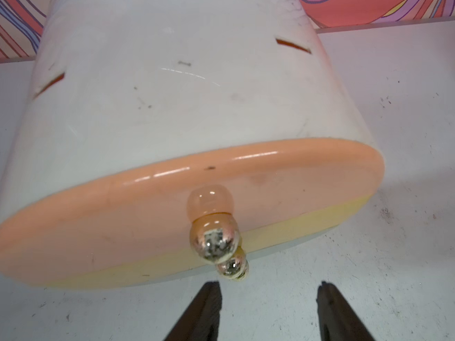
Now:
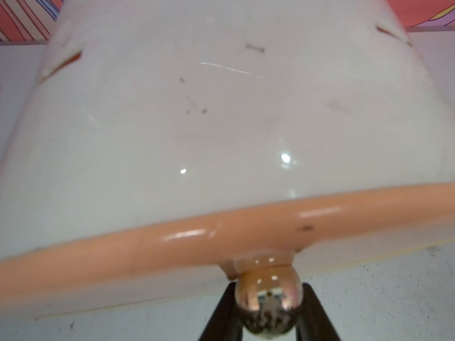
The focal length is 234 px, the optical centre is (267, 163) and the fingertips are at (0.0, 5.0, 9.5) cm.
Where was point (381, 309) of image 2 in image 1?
[346, 272]
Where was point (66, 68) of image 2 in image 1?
[53, 86]
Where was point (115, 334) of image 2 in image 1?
[109, 320]
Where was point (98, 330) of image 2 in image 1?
[93, 318]
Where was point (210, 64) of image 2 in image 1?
[154, 74]
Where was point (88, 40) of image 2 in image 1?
[67, 64]
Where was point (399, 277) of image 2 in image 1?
[360, 244]
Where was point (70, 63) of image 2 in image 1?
[56, 81]
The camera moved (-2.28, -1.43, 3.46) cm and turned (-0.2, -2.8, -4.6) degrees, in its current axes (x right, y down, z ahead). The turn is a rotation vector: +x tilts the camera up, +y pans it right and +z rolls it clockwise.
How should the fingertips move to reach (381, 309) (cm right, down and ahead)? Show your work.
In image 1: (346, 272)
Lens distortion: small
Corrected for the turn = (346, 272) rotated by (0.2, 2.8, 4.6) degrees = (350, 279)
Disparity in x = 350 - 381 = -31 px
Pixels from centre = 350 - 267 = 83 px
Depth = (focal length * move right - pixels from centre * move ahead) / disparity = (234 * (-2.28) - 83 * 3.46) / (-31) = (-533.52 - 287.18) / (-31) = -820.7 / (-31) = 26.5 cm
Right of the camera ~ 12.9 cm
Down from the camera ~ 15.5 cm
From the fingertips = (right, down, depth) - fingertips = (12.9, 15.5, 26.5) - (0.0, 5.0, 9.5) = (12.9, 10.5, 17.0) cm
Would the fingertips close on that exact spot? no
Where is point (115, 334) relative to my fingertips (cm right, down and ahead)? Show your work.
In image 1: (109, 320)
Lens distortion: small
Corrected for the turn = (109, 320) rotated by (0.2, 2.8, 4.6) degrees = (114, 302)
Disparity in y = 302 - 334 = -32 px
Pixels from centre = 302 - 163 = 139 px
Depth = (focal length * move down - pixels from centre * move ahead) / disparity = (234 * (-1.43) - 139 * 3.46) / (-32) = (-334.62 - 480.94) / (-32) = -815.56 / (-32) = 25.5 cm
Right of the camera ~ -16.7 cm
Down from the camera ~ 17.5 cm
From the fingertips = (right, down, depth) - fingertips = (-16.7, 17.5, 25.5) - (0.0, 5.0, 9.5) = (-16.7, 12.5, 16.0) cm
Would the fingertips close on that exact spot? no
